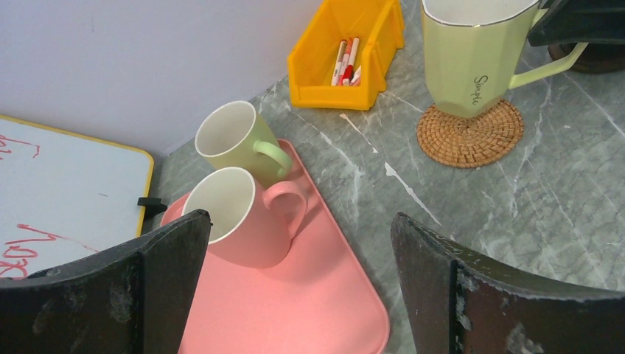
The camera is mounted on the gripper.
Prompt: Taking the green cup at (244,147) as zero, is the gripper's sideways error toward the camera's left or right?
Response: Right.

Prompt: From the camera's view, to sweep the pink cup at (253,235) away from the gripper, do you sweep to the left?
Response: Yes.

